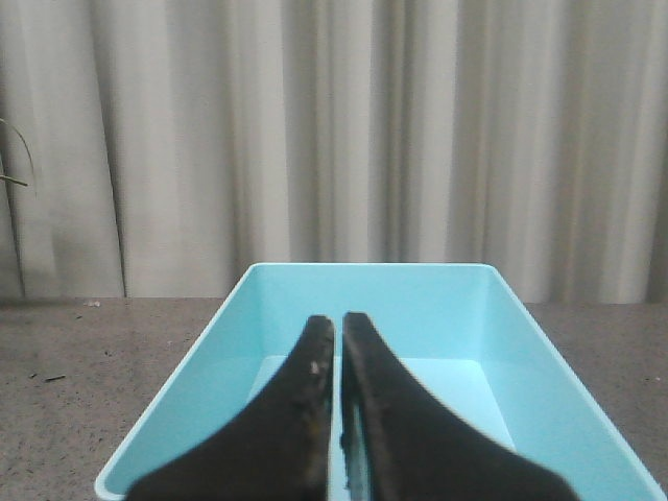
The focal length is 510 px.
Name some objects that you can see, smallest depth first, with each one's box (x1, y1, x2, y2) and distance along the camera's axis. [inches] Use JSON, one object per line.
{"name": "light blue plastic bin", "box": [95, 264, 666, 501], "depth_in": 20.6}
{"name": "gray curtain", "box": [0, 0, 668, 302], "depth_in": 26.4}

